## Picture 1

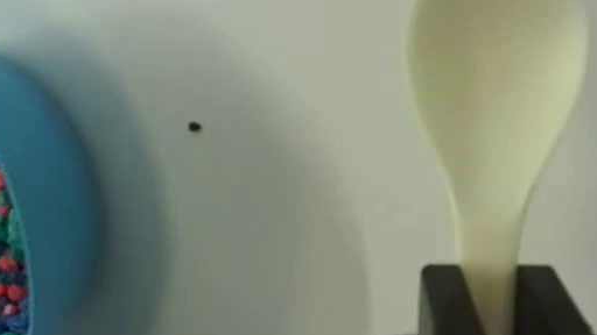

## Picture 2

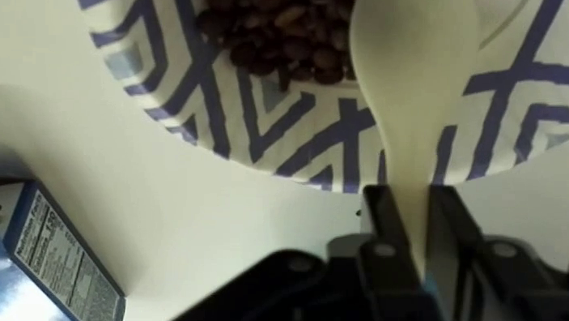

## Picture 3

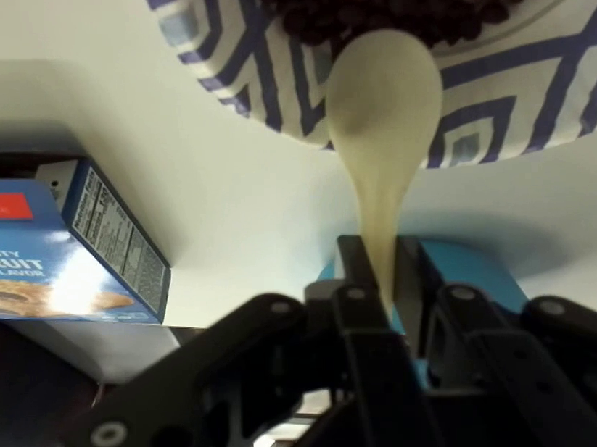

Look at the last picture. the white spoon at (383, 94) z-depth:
159 mm.
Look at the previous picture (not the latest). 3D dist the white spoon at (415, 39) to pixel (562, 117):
54 mm.
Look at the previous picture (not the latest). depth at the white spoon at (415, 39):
158 mm.
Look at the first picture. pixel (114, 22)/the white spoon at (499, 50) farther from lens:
Pixel (114, 22).
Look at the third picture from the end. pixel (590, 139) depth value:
241 mm.
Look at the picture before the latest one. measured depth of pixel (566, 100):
172 mm.
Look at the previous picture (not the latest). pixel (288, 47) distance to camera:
187 mm.
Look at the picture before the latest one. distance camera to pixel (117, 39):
154 mm.
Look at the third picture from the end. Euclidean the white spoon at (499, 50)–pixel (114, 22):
178 mm.
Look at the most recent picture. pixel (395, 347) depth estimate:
100 mm.
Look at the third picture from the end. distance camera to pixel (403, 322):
283 mm.
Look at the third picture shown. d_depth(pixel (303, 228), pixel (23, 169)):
62 mm.
